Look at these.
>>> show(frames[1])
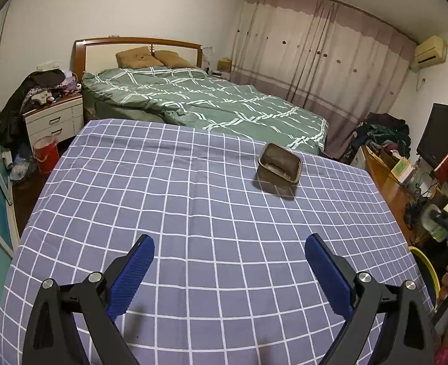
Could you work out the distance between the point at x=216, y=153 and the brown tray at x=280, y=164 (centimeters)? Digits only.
10.8
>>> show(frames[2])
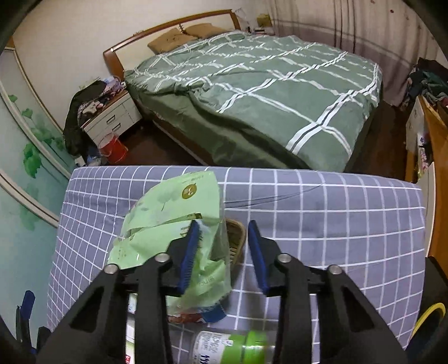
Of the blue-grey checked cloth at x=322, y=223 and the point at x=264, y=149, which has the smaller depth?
blue-grey checked cloth at x=322, y=223
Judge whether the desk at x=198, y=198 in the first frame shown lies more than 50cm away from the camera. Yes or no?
No
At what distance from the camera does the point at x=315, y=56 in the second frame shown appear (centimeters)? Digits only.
87.8
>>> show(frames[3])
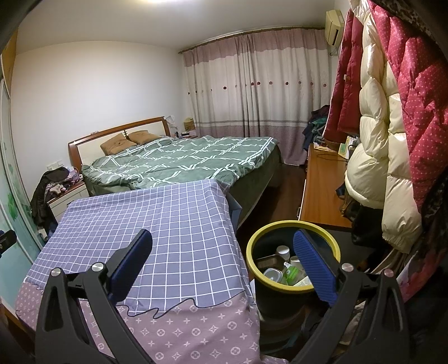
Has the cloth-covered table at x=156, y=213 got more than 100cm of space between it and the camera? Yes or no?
No
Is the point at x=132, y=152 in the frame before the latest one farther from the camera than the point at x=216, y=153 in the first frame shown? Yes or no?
Yes
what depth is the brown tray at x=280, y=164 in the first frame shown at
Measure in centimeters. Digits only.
30.9
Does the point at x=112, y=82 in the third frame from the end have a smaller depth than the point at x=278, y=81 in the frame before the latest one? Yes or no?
No
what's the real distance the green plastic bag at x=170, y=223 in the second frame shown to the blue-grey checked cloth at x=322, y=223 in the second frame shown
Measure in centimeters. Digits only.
14.2
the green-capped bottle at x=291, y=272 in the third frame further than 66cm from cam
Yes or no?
No
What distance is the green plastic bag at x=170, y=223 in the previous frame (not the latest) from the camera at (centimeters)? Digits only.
13.9
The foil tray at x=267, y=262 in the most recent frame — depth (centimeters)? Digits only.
37.8
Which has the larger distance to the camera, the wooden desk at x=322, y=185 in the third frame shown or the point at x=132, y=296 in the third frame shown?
wooden desk at x=322, y=185 in the third frame shown
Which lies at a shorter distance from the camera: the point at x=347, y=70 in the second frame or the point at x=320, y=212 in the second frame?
point at x=320, y=212 in the second frame
